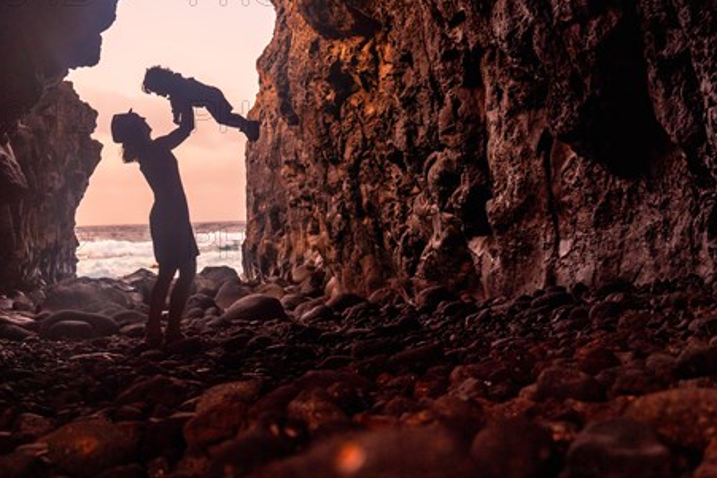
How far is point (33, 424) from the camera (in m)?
3.04
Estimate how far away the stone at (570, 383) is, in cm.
229.4
